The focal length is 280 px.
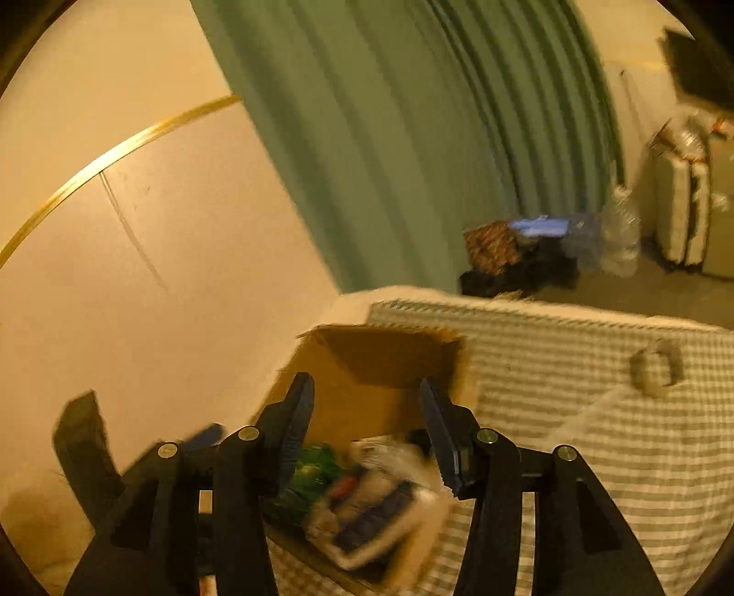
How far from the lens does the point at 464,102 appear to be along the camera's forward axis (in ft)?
4.11

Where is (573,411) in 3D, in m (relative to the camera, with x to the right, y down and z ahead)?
(0.267, 0.137, 0.282)

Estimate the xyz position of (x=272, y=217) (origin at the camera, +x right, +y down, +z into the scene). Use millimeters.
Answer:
(-195, -180, 520)

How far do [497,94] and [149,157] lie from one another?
71.87 inches

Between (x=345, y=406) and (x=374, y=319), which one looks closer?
(x=345, y=406)

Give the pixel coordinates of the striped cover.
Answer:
(635,474)

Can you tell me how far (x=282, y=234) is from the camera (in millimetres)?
543

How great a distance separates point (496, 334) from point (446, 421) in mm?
389

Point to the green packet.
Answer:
(317, 471)

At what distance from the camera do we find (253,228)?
1.598ft

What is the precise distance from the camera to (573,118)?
105.6cm

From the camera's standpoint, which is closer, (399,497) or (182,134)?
(399,497)

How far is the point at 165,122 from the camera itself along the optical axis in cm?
31.6

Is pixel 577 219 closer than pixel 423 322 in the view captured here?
No

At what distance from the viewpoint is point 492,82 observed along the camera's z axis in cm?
119.1

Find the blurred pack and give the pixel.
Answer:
(381, 508)

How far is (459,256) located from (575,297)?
64.1cm

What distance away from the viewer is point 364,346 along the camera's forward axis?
36.7 cm

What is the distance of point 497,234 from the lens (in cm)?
144.2

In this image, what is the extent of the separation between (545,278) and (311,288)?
3.970 feet
